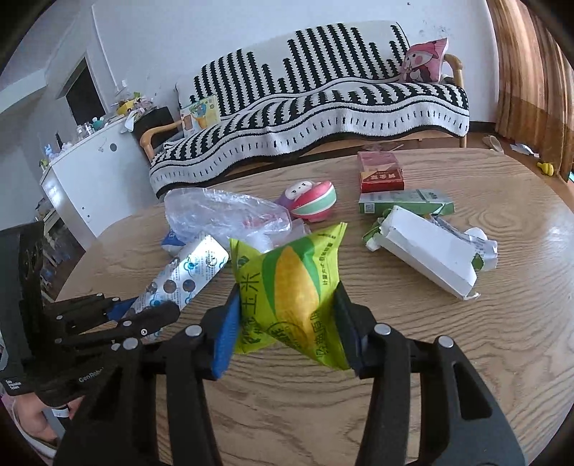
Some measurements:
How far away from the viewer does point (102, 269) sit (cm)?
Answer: It's roughly 35.1 cm from the lens.
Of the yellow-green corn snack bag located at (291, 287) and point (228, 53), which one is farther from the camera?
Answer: Point (228, 53) is the farther one.
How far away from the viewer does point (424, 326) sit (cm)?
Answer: About 13.1 cm from the camera.
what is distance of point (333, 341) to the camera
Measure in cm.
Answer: I'd estimate 9.6 cm.
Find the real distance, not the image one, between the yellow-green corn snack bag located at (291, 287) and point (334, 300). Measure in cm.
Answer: About 2.3 cm, straight-line.
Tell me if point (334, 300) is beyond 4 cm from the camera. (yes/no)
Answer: yes
